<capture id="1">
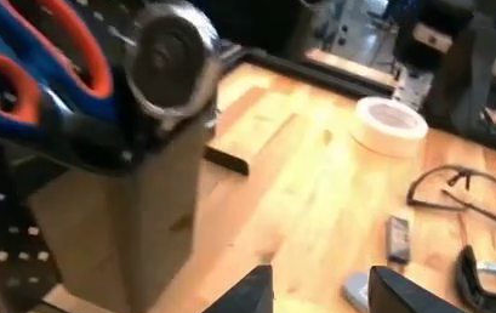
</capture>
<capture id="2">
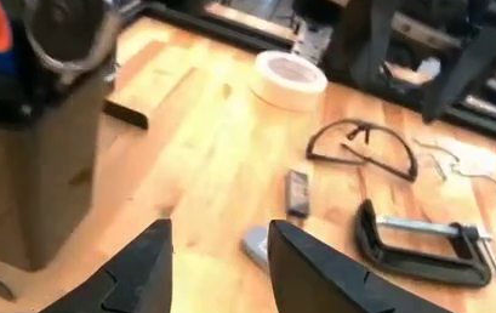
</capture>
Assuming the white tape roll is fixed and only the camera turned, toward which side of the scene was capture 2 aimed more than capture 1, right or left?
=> Right
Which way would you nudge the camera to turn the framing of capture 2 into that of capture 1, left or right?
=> Left
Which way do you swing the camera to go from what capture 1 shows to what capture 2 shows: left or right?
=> Right
